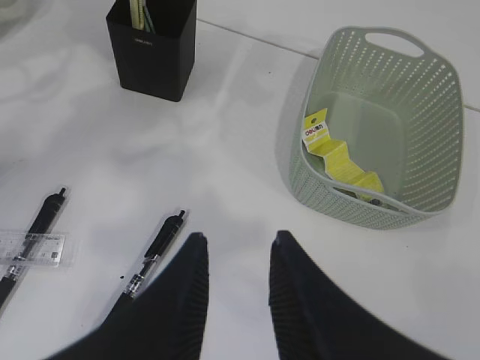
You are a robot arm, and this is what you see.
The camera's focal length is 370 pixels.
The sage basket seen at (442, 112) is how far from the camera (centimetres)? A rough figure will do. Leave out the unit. 41
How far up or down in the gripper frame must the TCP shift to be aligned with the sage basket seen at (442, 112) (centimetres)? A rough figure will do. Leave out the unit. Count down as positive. 4
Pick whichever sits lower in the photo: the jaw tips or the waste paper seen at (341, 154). the jaw tips
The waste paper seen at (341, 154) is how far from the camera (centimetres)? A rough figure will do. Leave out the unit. 43
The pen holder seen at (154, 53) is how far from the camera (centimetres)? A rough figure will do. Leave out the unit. 38
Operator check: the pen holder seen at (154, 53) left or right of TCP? left
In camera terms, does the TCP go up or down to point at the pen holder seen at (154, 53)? up
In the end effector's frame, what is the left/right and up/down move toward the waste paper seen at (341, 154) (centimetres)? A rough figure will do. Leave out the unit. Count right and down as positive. [13, 9]
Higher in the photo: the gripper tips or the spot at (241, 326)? the gripper tips
